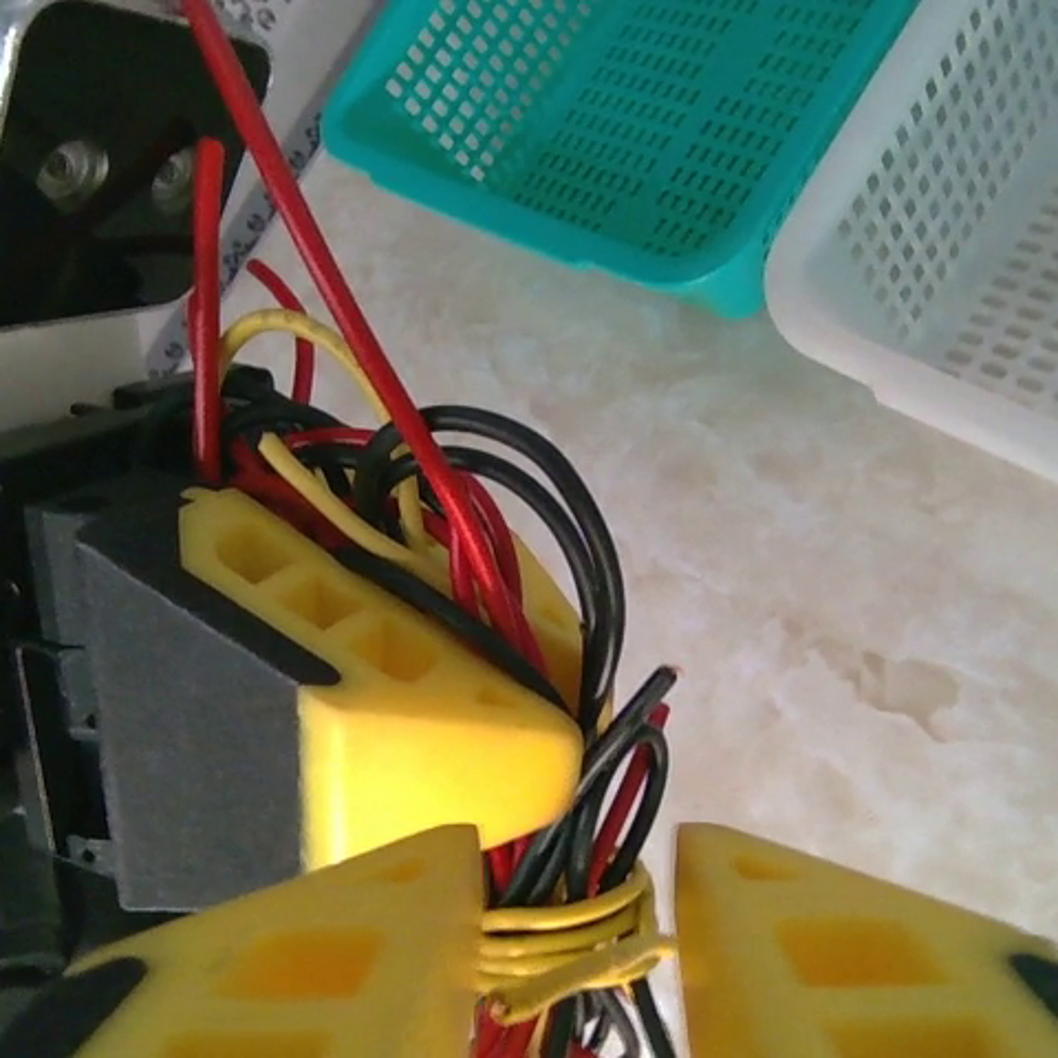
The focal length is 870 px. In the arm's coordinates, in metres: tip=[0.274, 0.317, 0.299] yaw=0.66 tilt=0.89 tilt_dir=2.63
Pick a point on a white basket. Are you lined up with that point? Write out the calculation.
White basket: at (1026, 247)
Where the gripper would land if it went straight down: (891, 850)
Offset right in the image ≈ 0.089 m
Offset up in the image ≈ 0.245 m
Image right, in the arm's axes = (cos(yaw), sin(yaw)) = (cos(0.66), sin(0.66)) = (0.790, 0.613)
Image up, in the arm's axes = (-sin(yaw), cos(yaw)) = (-0.613, 0.790)
Move = offset right · image right + offset up · image up = 0.089 · (0.790, 0.613) + 0.245 · (-0.613, 0.790) = (-0.080, 0.248) m
Goal = tip + move = (0.274, 0.317) + (-0.080, 0.248) = (0.194, 0.565) m
Length of the move = √((-0.080)² + 0.248²) = 0.261 m
Lined up (within 0.02 m)? 0.261 ≥ 0.02, so no
